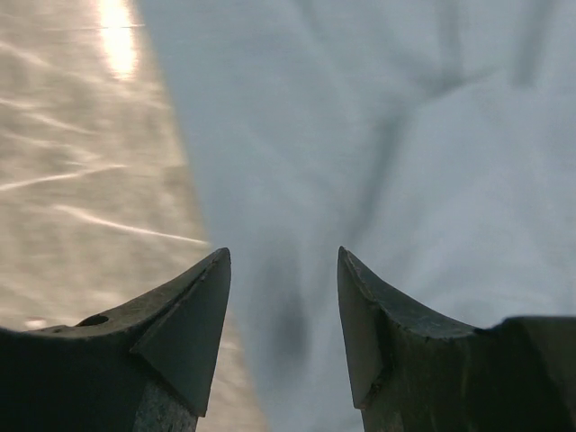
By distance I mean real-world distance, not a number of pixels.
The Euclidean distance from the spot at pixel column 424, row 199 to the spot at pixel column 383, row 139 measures 5.3 cm.
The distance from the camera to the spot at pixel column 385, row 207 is 24.6 cm.
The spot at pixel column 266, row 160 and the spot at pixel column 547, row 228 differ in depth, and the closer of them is the spot at pixel column 266, row 160.
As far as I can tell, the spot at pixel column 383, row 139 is 23.3 cm from the camera.
